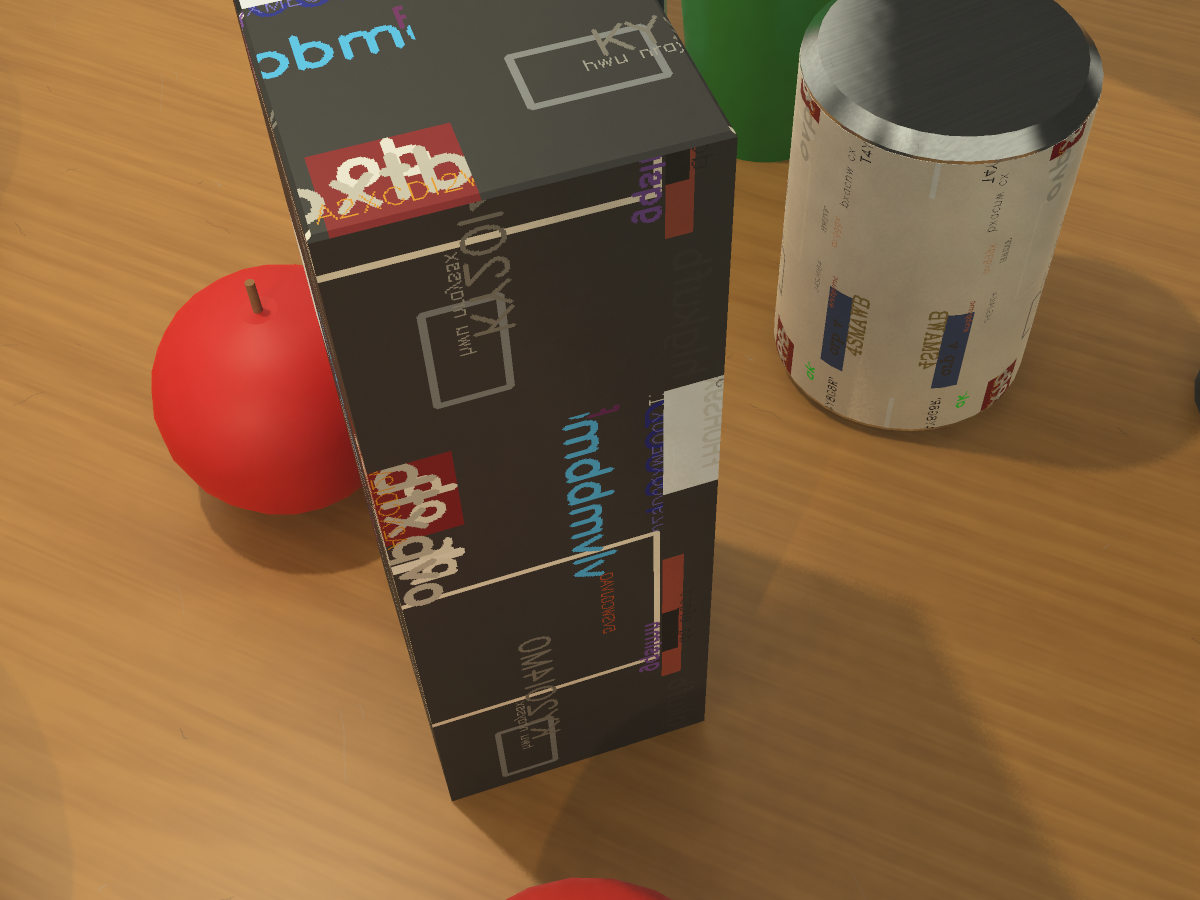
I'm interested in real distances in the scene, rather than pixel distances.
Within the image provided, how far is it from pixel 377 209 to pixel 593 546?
0.104 m

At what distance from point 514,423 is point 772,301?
8.65 inches

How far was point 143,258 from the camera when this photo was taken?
48.6 centimetres

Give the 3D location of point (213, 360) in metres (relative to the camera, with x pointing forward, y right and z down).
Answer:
(0.378, -0.098, -0.023)

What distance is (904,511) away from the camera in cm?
41.7

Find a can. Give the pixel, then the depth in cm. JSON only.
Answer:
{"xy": [927, 200], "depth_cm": 35.9}

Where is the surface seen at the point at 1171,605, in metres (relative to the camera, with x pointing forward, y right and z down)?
(0.396, 0.152, 0.041)

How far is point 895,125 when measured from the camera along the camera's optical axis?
13.78 inches

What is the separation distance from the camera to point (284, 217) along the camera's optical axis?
0.495 meters

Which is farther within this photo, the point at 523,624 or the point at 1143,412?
the point at 1143,412

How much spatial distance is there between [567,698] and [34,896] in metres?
0.137

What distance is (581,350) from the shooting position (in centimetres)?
25.2

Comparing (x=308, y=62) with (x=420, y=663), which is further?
(x=420, y=663)

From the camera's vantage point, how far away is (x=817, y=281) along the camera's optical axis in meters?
0.401

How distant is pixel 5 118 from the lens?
530 mm

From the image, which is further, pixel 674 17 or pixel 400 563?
pixel 674 17

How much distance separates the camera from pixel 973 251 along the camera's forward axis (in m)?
0.371

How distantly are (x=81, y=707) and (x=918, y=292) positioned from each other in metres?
0.241
